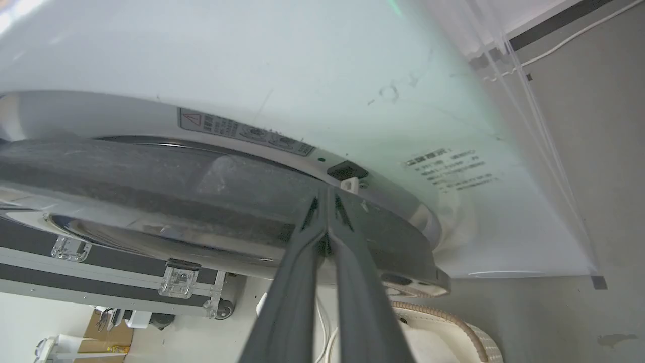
16 cm: is the point at (486,336) farther than that from the camera?
yes
Can you tell how far the point at (572,74) is from the camera?
50.3 cm
Am I right that the point at (176,302) is closer to the camera than the point at (60,18), or not?
no
Tell me the distance between the camera and the point at (345,134).
10.2 cm
